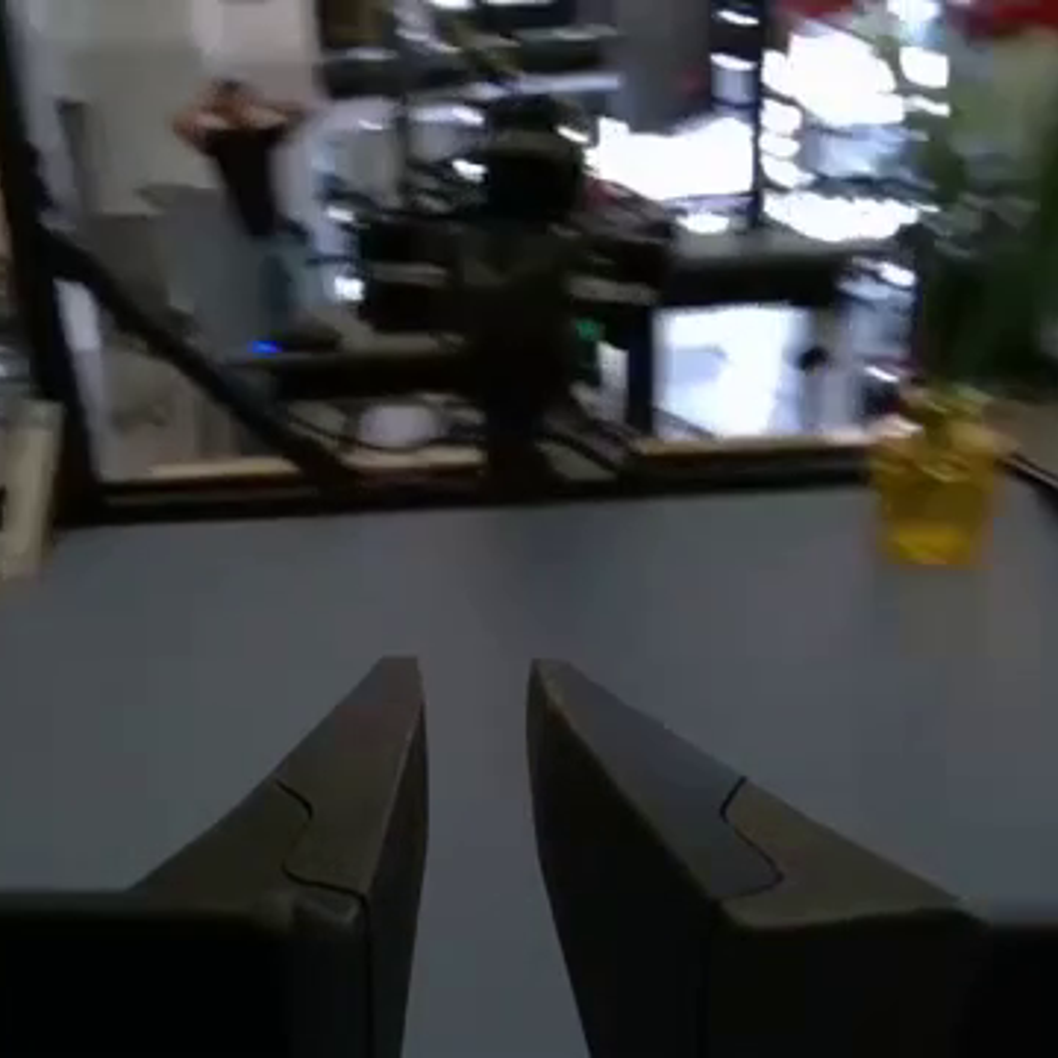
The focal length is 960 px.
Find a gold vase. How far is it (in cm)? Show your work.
Pixel: (933, 445)
Edge pixels: (936, 389), (936, 565)
Size in the image = 565 - 389 = 176 px
Physical size: about 10.8 cm
Distance from the camera = focal length * physical size / size in the image = 960 * 10.8 / 176 = 58.9 cm
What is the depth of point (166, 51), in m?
4.685
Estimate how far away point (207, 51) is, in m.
4.653
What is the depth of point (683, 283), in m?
1.096
